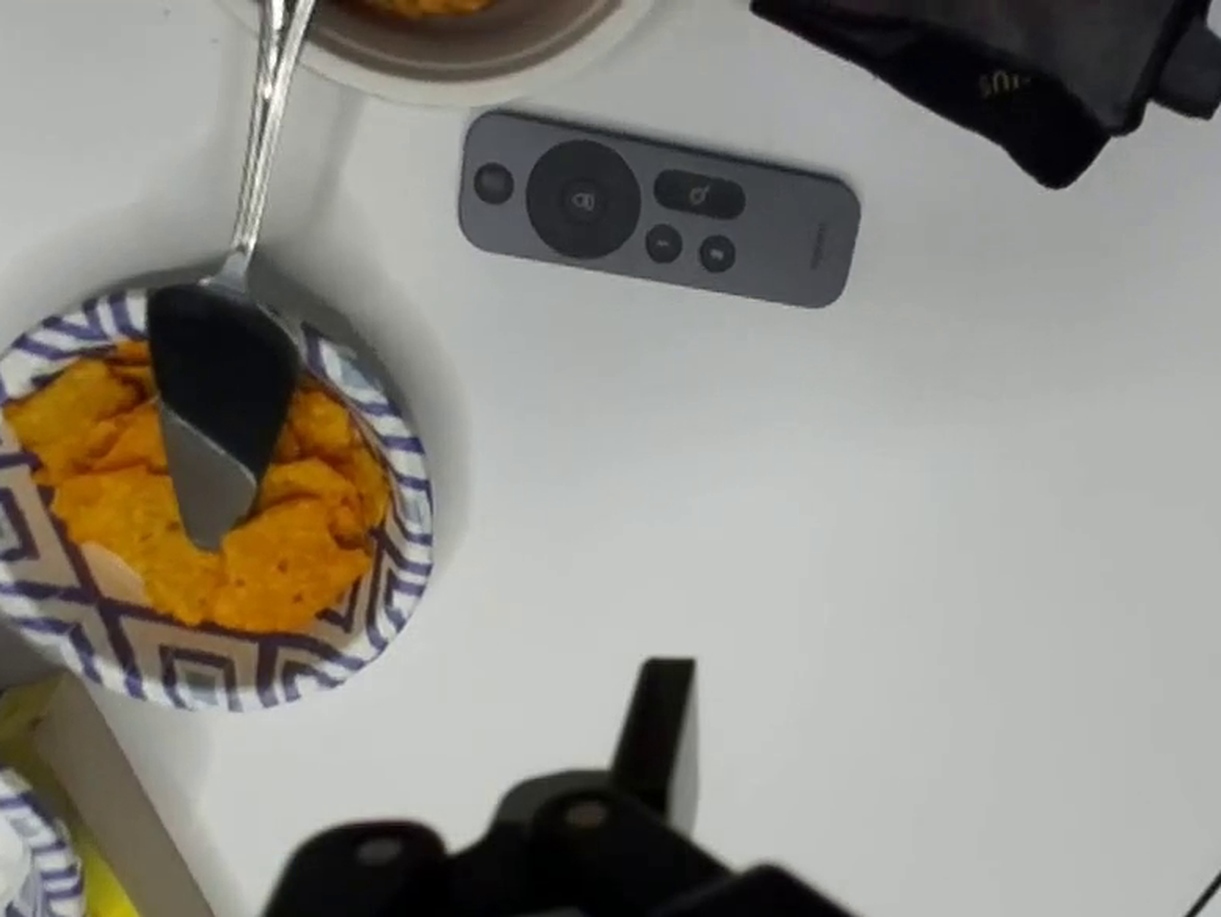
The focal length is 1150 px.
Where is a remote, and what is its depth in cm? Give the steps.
Location: (776, 267)
Edges: (461, 173), (853, 243)
Apparent size = sqrt((853 - 461)^2 + (243 - 173)^2) = 398 px
Physical size: about 14.0 cm
Depth = focal length * physical size / apparent size = 1150 * 14.0 / 398 = 40.5 cm
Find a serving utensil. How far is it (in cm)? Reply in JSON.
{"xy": [226, 376], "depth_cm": 36.8}
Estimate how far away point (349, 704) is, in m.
0.471
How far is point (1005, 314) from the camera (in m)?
0.453
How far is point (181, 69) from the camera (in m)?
0.368
